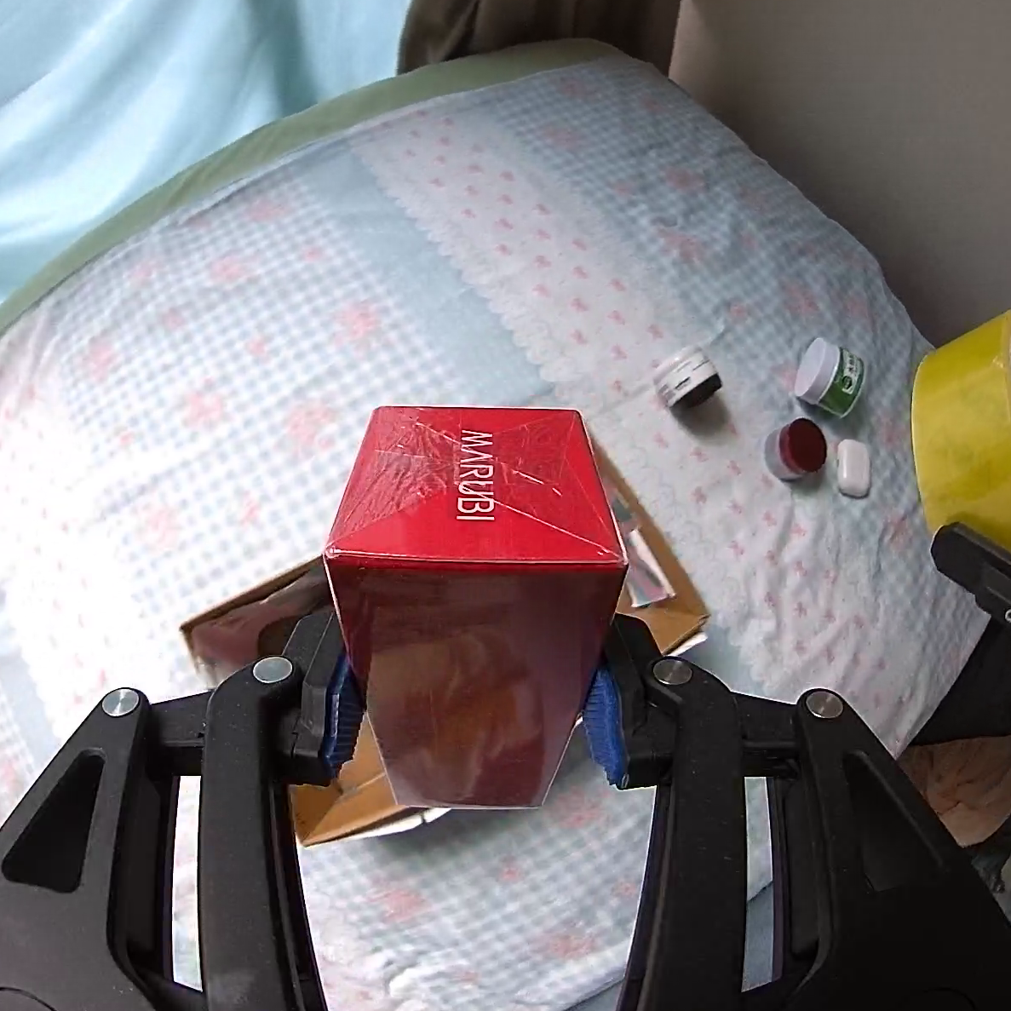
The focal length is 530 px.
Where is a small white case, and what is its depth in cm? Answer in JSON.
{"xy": [853, 469], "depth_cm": 43.3}
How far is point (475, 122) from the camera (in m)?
0.57
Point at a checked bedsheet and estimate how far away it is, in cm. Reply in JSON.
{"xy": [134, 431], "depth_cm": 43.6}
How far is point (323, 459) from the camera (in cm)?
43.5
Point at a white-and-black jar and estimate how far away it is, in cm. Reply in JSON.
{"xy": [687, 384], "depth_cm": 42.6}
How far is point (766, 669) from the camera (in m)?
0.38
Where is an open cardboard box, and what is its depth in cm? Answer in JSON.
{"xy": [674, 601], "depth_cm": 33.8}
